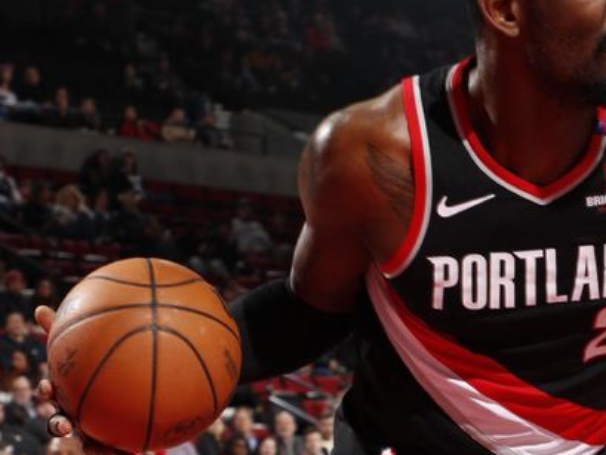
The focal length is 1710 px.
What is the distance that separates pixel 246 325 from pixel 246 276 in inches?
610

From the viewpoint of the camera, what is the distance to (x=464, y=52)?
28.3m

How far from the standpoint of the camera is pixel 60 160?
67.1 ft

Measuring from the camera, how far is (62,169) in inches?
803

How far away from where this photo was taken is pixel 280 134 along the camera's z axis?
2383 centimetres

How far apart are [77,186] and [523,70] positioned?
649 inches

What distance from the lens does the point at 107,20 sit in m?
24.5

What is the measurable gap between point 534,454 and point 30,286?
1419 centimetres

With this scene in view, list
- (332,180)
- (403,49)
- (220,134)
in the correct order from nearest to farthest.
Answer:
(332,180)
(220,134)
(403,49)

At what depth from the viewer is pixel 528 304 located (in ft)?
9.72

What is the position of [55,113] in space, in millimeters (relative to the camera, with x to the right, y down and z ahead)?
(-2904, -1340, 20336)

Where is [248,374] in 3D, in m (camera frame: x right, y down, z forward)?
(-0.11, 0.28, 3.29)

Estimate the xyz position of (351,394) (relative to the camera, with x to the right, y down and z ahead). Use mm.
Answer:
(93, 319, 3257)

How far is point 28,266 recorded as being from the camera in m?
16.9

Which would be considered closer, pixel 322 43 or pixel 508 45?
pixel 508 45

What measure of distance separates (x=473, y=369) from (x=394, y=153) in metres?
0.41

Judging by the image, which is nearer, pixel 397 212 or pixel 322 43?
pixel 397 212

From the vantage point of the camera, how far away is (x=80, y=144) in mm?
20645

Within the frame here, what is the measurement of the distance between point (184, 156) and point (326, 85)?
451 centimetres

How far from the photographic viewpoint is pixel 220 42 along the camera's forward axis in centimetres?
2524

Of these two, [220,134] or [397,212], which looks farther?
[220,134]

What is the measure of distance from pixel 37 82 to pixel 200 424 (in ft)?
59.1

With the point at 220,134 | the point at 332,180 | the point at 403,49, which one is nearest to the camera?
the point at 332,180
